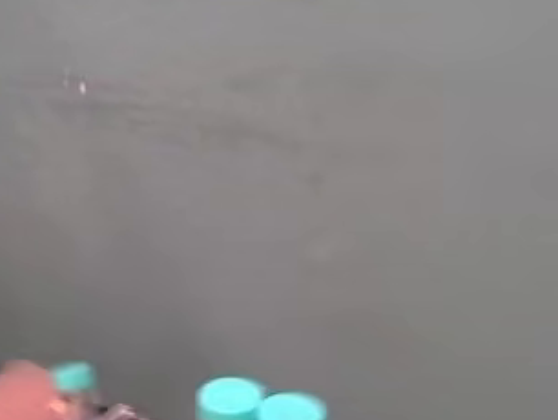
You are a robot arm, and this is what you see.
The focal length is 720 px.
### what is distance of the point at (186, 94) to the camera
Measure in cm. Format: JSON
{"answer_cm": 77.6}

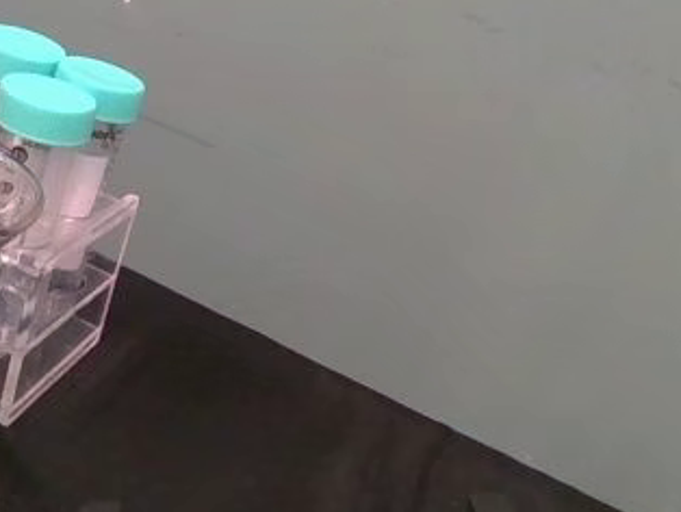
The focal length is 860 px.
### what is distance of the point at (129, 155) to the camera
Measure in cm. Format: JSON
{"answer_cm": 72.6}

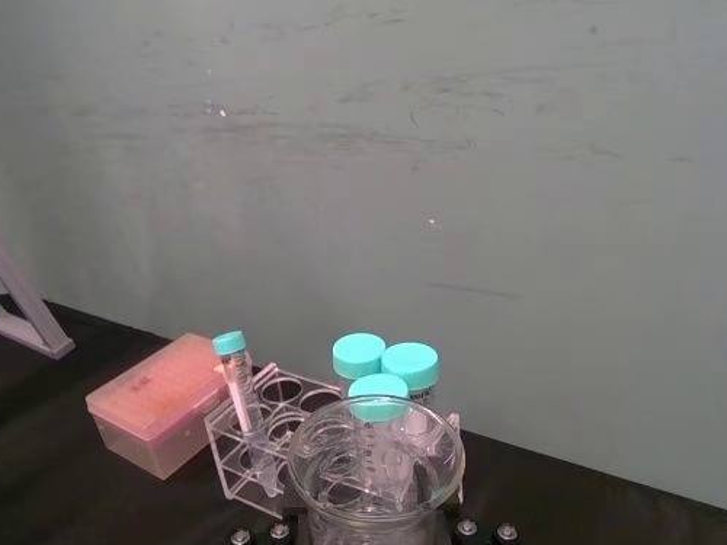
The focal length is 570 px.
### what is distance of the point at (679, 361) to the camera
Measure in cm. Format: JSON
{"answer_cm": 63.6}

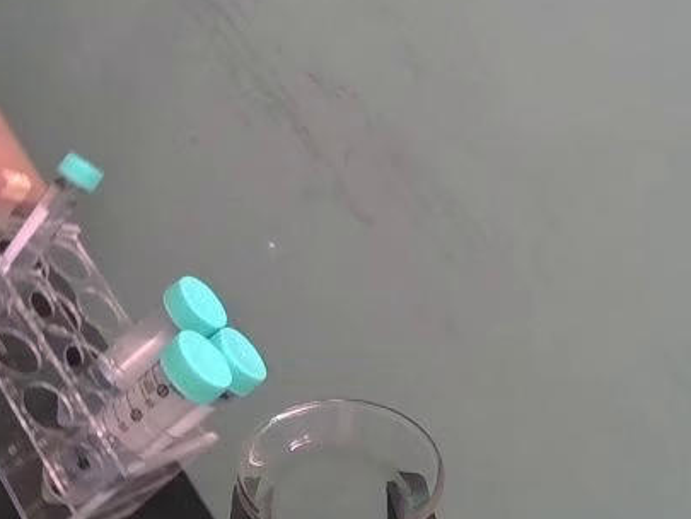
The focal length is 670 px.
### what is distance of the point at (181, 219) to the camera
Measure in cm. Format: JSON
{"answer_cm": 76.4}

